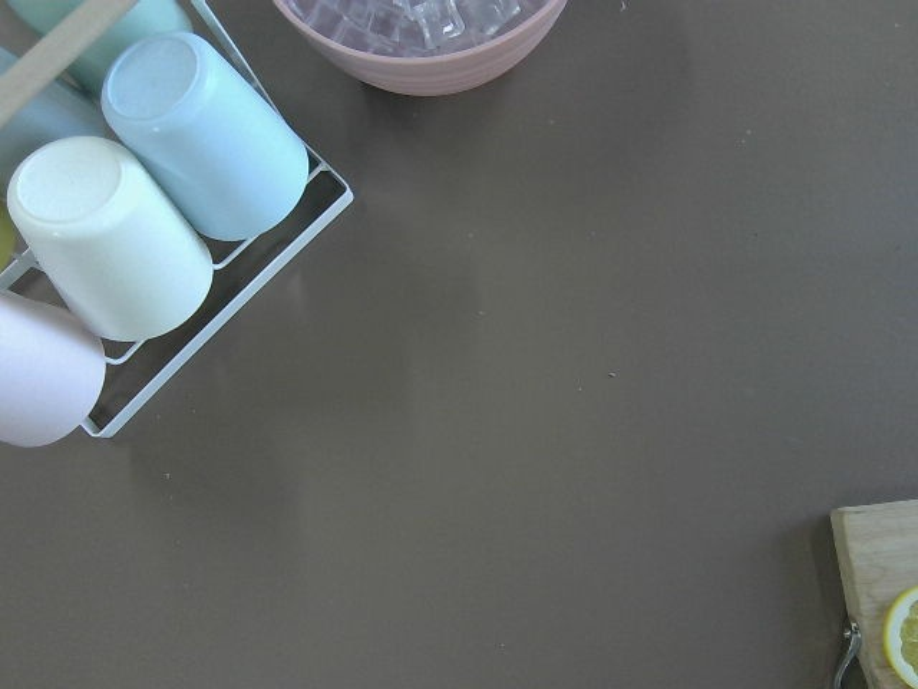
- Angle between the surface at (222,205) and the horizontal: 71 degrees
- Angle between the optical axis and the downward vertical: 11 degrees
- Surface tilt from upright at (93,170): 80 degrees
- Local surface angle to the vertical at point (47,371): 17 degrees
